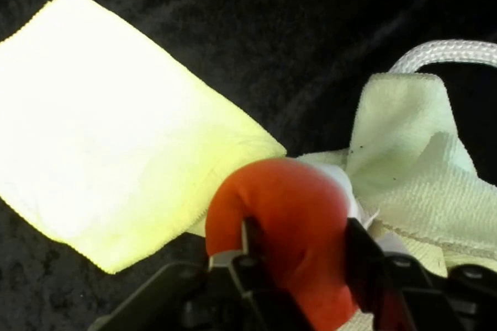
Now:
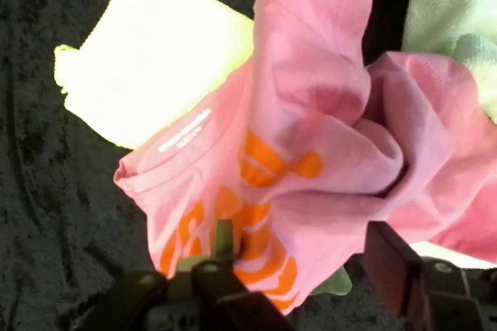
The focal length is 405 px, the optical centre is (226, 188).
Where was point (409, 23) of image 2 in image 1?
[360, 117]
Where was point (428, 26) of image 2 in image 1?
[380, 122]
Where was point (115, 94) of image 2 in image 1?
[8, 118]
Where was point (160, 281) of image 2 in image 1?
on the gripper
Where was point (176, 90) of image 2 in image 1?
[87, 129]
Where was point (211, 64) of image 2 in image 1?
[136, 109]
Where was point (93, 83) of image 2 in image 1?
out of view
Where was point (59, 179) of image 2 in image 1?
out of view
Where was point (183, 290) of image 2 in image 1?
on the gripper
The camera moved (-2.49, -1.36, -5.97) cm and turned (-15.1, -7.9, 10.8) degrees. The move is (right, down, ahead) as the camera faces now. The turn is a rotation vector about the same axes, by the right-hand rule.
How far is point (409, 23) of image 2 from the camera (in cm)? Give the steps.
Match in image 1: (360, 117)
Lens distortion: small
Corrected for the turn = (360, 117) rotated by (15.1, 7.9, -10.8) degrees = (413, -44)
Shift in y = -44 - 23 = -67 px
Pixels from centre = -44 - 188 = -232 px
Depth = (focal length × move down - pixels from centre × move ahead) / shift = (405 × (-1.36) - (-232) × (-5.97)) / (-67) = (-550.8 - 1385.04) / (-67) = -1935.84 / (-67) = 28.9 cm
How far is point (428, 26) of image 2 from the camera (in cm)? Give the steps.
Match in image 1: (380, 122)
Lens distortion: small
Corrected for the turn = (380, 122) rotated by (15.1, 7.9, -10.8) degrees = (438, -43)
Shift in y = -43 - 26 = -69 px
Pixels from centre = -43 - 188 = -231 px
Depth = (focal length × move down - pixels from centre × move ahead) / shift = (405 × (-1.36) - (-231) × (-5.97)) / (-69) = (-550.8 - 1379.07) / (-69) = -1929.87 / (-69) = 28.0 cm
